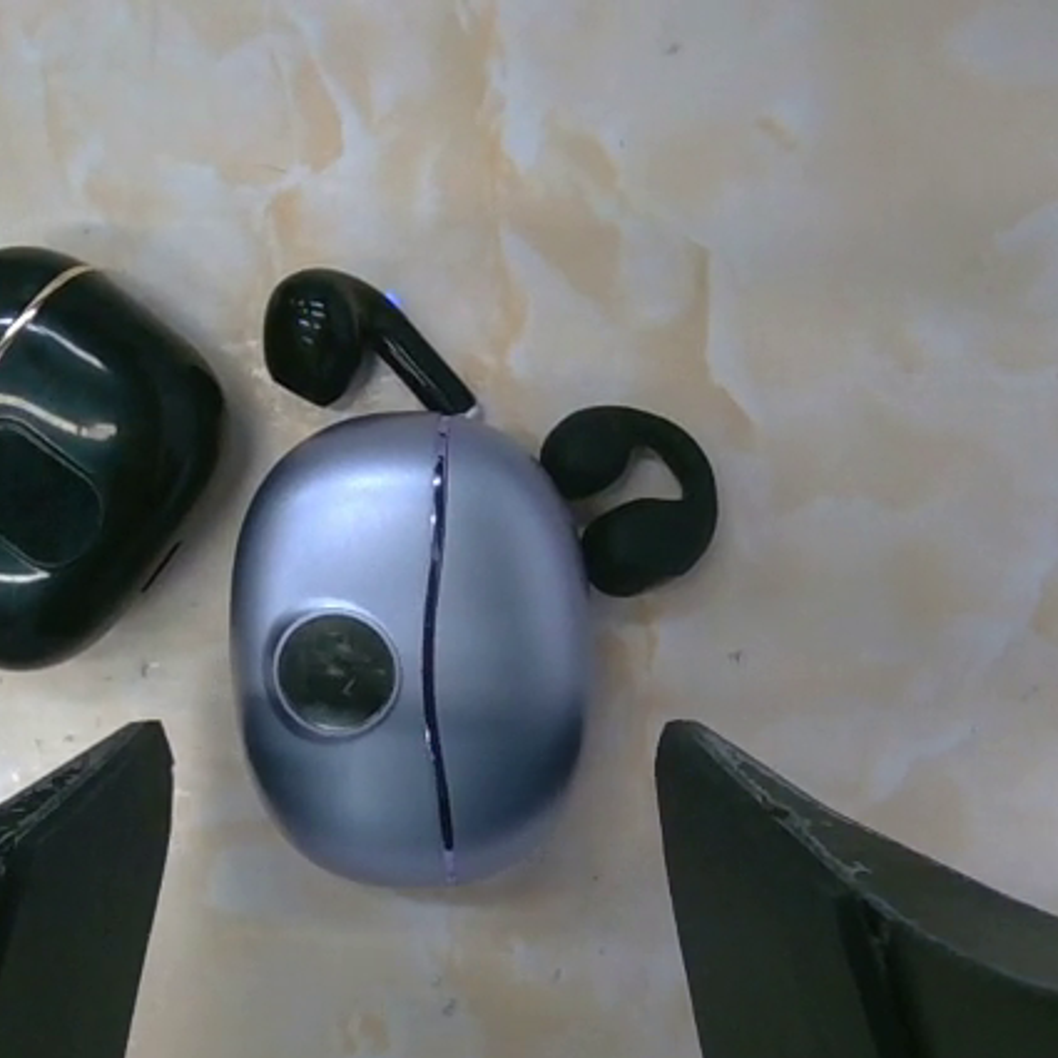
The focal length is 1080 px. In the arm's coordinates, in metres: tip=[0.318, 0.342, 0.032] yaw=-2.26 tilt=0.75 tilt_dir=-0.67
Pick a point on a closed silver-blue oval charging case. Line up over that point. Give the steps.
Closed silver-blue oval charging case: at (407, 646)
Spot straight below the gripper: (412, 753)
Error right in the picture ≈ 0.000 m
Error up in the picture ≈ 0.018 m
Picture right, in the arm's axes = (cos(yaw), sin(yaw)) = (cos(-2.26), sin(-2.26)) = (-0.636, -0.772)
Picture up, in the arm's axes = (-sin(yaw), cos(yaw)) = (0.772, -0.636)
Move = error right × picture right + error up × picture up = 0.000 × (-0.636, -0.772) + 0.018 × (0.772, -0.636) = (0.014, -0.011) m
Goal = tip + move = (0.318, 0.342) + (0.014, -0.011) = (0.332, 0.331) m
Distance to move = √(0.014² + (-0.011)²) = 0.018 m
Already lined up (within 0.02 m)? 0.018 < 0.02, so yes
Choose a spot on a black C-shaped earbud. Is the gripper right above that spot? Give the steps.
Black C-shaped earbud: at (628, 486)
Spot straight below the gripper: (412, 753)
Error right in the picture ≈ 0.031 m
Error up in the picture ≈ 0.037 m
Picture right, in the arm's axes = (cos(yaw), sin(yaw)) = (cos(-2.26), sin(-2.26)) = (-0.636, -0.772)
Picture up, in the arm's axes = (-sin(yaw), cos(yaw)) = (0.772, -0.636)
Move = error right × picture right + error up × picture up = 0.031 × (-0.636, -0.772) + 0.037 × (0.772, -0.636) = (0.009, -0.047) m
Goal = tip + move = (0.318, 0.342) + (0.009, -0.047) = (0.327, 0.295) m
Distance to move = √(0.009² + (-0.047)²) = 0.048 m
Lined up (within 0.02 m)? 0.048 ≥ 0.02, so no
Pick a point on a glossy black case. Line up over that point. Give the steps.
Glossy black case: at (21, 451)
Spot straight below the gripper: (412, 753)
Error right in the picture ≈ -0.049 m
Error up in the picture ≈ 0.041 m
Picture right, in the arm's axes = (cos(yaw), sin(yaw)) = (cos(-2.26), sin(-2.26)) = (-0.636, -0.772)
Picture up, in the arm's axes = (-sin(yaw), cos(yaw)) = (0.772, -0.636)
Move = error right × picture right + error up × picture up = -0.049 × (-0.636, -0.772) + 0.041 × (0.772, -0.636) = (0.063, 0.012) m
Goal = tip + move = (0.318, 0.342) + (0.063, 0.012) = (0.381, 0.354) m
Distance to move = √(0.063² + 0.012²) = 0.064 m
Already lined up (within 0.02 m)? 0.064 ≥ 0.02, so no
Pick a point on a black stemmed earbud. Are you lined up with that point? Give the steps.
Black stemmed earbud: at (357, 339)
Spot straight below the gripper: (412, 753)
Error right in the picture ≈ -0.008 m
Error up in the picture ≈ 0.057 m
Picture right, in the arm's axes = (cos(yaw), sin(yaw)) = (cos(-2.26), sin(-2.26)) = (-0.636, -0.772)
Picture up, in the arm's axes = (-sin(yaw), cos(yaw)) = (0.772, -0.636)
Move = error right × picture right + error up × picture up = -0.008 × (-0.636, -0.772) + 0.057 × (0.772, -0.636) = (0.049, -0.030) m
Goal = tip + move = (0.318, 0.342) + (0.049, -0.030) = (0.367, 0.312) m
Distance to move = √(0.049² + (-0.030)²) = 0.057 m
Lined up (within 0.02 m)? 0.057 ≥ 0.02, so no
